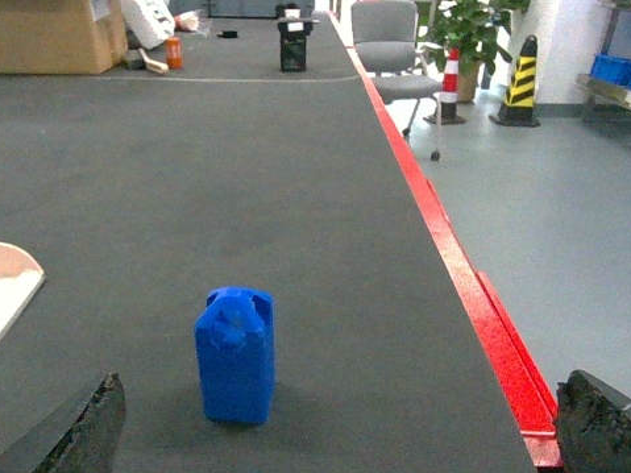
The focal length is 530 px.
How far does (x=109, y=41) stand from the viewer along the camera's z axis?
4.988 feet

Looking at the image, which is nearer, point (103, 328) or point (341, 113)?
point (103, 328)

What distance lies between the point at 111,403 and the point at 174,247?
1.730ft

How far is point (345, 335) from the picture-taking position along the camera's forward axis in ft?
1.49

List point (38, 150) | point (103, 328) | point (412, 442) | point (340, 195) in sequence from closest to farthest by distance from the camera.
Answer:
point (412, 442) < point (103, 328) < point (340, 195) < point (38, 150)

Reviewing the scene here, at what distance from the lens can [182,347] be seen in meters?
0.43

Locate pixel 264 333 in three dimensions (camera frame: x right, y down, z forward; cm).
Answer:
(-3.3, 6.2, 32.7)

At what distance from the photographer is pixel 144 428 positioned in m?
0.35

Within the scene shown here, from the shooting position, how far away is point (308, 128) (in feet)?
3.41

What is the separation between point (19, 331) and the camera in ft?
1.46

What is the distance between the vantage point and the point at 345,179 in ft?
2.65

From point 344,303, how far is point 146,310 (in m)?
0.19

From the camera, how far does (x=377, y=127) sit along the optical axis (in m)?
1.05

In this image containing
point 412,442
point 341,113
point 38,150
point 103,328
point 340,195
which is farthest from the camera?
point 341,113

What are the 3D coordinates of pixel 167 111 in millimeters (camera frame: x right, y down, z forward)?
(-315, -266, 1125)

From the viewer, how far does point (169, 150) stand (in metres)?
0.91

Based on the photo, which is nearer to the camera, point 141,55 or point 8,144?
point 8,144

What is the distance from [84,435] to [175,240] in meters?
0.55

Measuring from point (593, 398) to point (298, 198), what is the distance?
2.110 ft

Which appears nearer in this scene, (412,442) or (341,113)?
(412,442)

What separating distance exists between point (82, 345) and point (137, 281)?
0.355 ft

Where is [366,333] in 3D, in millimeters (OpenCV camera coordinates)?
(44, 86, 459)

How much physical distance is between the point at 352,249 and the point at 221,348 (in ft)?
0.99
